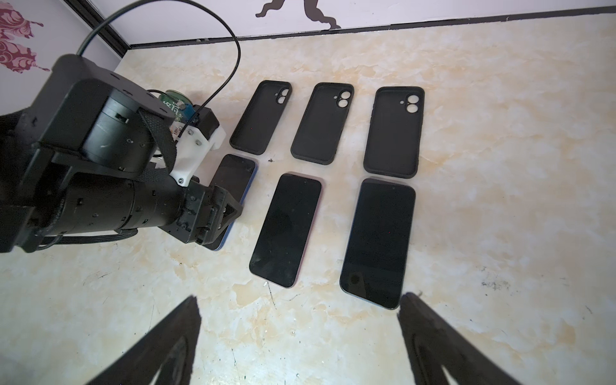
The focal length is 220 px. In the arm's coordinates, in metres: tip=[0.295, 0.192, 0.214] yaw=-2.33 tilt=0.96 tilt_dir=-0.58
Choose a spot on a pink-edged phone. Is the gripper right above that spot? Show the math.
Pink-edged phone: pixel (286, 229)
Going straight down, the gripper lands at: (335, 301)
Gap right in the picture ≈ -0.062 m
Gap up in the picture ≈ 0.086 m
Picture right, in the arm's axes = (cos(yaw), sin(yaw)) = (cos(-2.33), sin(-2.33)) = (-0.688, -0.725)
Picture up, in the arm's axes = (-sin(yaw), cos(yaw)) = (0.725, -0.688)
Move = gap right × picture right + gap up × picture up = -0.062 × (-0.688, -0.725) + 0.086 × (0.725, -0.688) = (0.105, -0.014) m
Goal = tip + move = (0.295, 0.192) + (0.105, -0.014) = (0.400, 0.178) m
Distance to move = √(0.105² + (-0.014)²) = 0.106 m
Lined up (within 0.02 m)? 0.106 ≥ 0.02, so no
